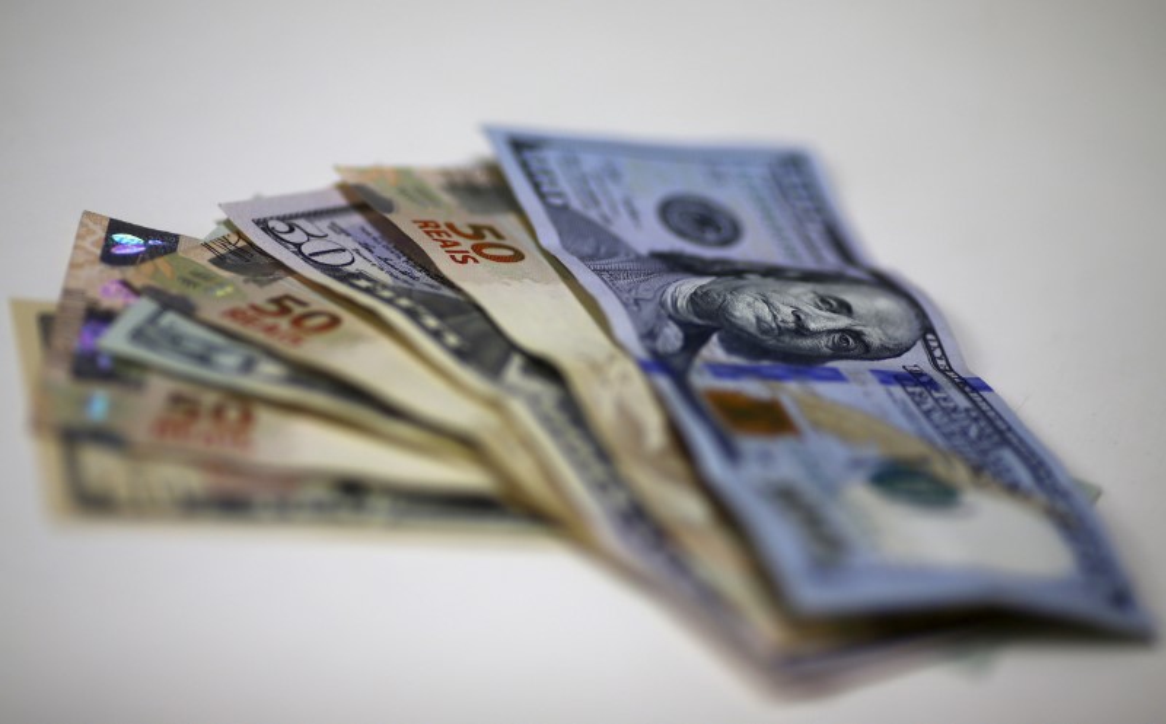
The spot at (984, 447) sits 33 centimeters from the camera.
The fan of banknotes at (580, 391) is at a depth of 31 centimeters.
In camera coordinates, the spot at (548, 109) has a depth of 45 centimeters.
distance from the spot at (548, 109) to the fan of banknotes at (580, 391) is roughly 16 centimeters
